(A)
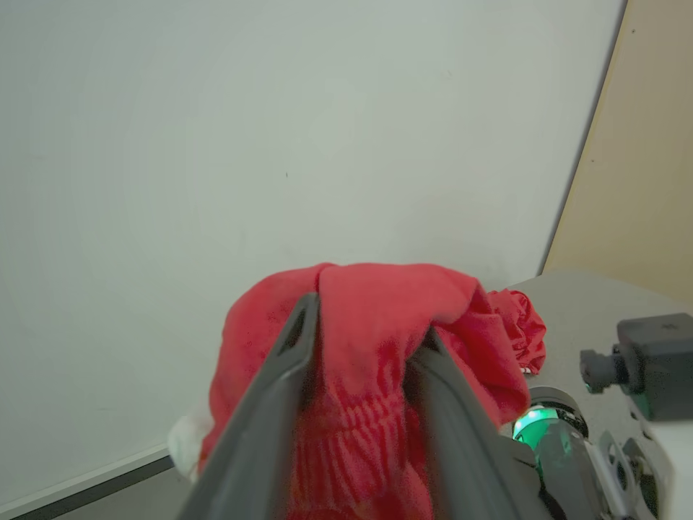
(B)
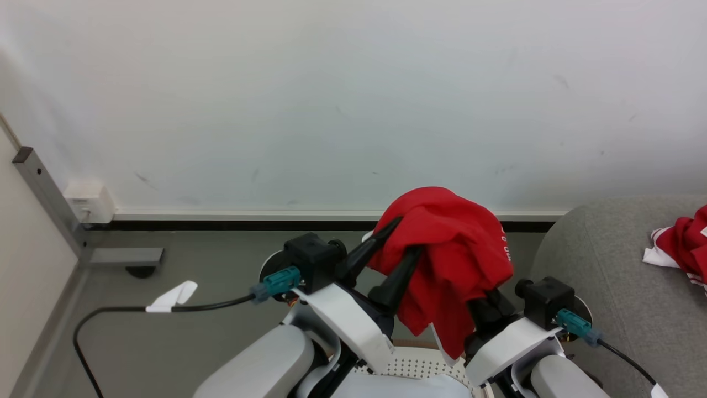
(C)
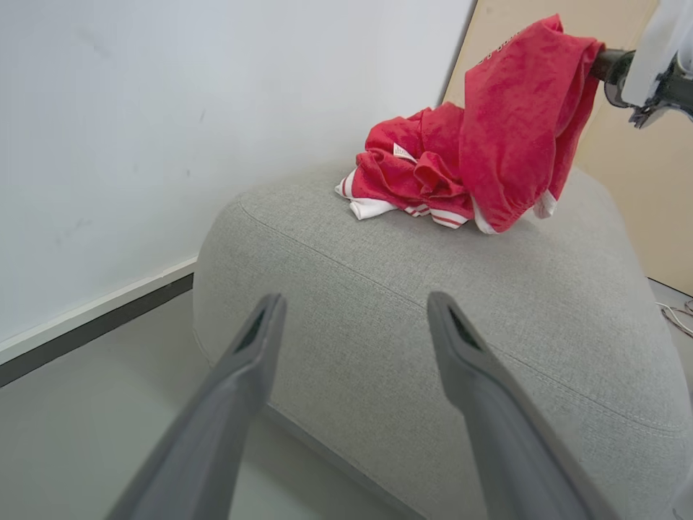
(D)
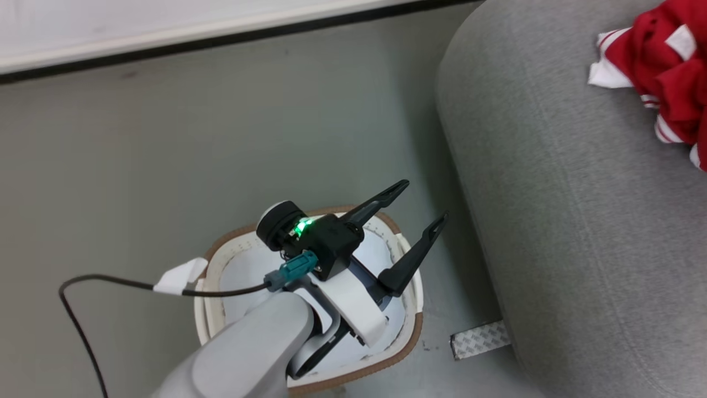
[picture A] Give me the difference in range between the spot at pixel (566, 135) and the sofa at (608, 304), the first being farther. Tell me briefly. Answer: Just about 0.616m.
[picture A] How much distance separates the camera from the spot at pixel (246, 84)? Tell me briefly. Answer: About 0.580m from the camera.
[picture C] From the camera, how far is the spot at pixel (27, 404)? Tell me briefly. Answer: About 0.464m from the camera.
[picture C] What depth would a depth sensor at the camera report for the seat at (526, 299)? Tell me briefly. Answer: 0.335m from the camera.
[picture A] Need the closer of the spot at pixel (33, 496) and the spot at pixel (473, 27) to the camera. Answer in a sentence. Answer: The nearer one is the spot at pixel (33, 496).
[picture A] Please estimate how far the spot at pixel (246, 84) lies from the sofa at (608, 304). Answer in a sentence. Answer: I'd say 0.888m.
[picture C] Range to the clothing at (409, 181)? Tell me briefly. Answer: 0.392m or so.
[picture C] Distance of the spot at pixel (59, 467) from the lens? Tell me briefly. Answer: Roughly 0.410m from the viewpoint.
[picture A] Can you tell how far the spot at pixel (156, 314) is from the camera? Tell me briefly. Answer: Roughly 0.599m from the viewpoint.
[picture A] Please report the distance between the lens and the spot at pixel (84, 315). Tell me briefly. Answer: 0.526m, roughly.
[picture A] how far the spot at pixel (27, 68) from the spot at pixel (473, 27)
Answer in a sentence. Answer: My estimate is 0.913m.
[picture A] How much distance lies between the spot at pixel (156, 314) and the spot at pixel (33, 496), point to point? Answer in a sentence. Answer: It comes to 0.370m.
